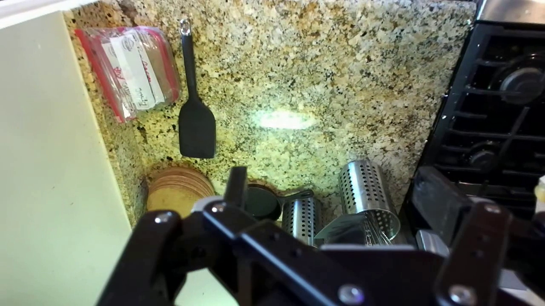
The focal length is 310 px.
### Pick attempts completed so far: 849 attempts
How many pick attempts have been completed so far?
So far, 849 pick attempts have been completed.

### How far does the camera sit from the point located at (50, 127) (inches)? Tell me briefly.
About 23 inches.

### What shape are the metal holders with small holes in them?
Cylindrical

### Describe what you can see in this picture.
A speckled stone kitchen counter holds a clear bag with pinkish-red edges, a dark spatula, some round wooden pieces and perforated metal cylinders. Part of a black stove is on the right, and a pale surface is on the left. Dark gripper parts reach in from the bottom of the view.

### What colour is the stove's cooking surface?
Black

